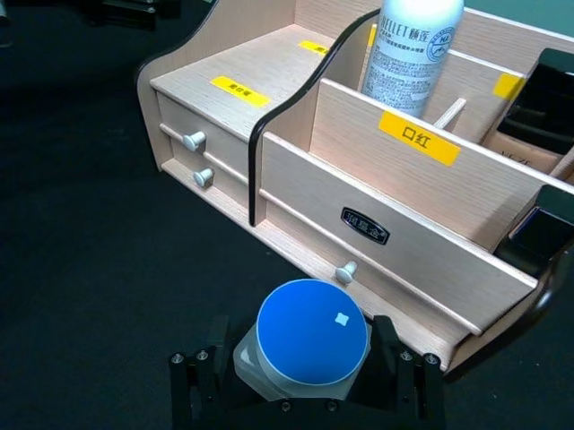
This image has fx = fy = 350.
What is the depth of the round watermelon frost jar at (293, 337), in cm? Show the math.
True size ≈ 5.3 cm
Edge pixels: (257, 316), (356, 375)
Size in the image = √((356 - 257)² + (375 - 316)²) = 115 px
Depth = focal length · true size / size in the image = 350 · 5.3 / 115 = 16.1 cm
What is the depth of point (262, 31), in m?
0.32
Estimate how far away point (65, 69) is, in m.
0.42
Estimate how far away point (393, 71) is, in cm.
20.6
